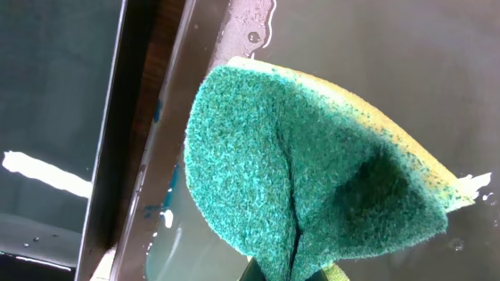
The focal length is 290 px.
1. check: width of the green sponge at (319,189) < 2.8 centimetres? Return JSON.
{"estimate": false}
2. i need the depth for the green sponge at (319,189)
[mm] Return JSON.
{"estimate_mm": 80}
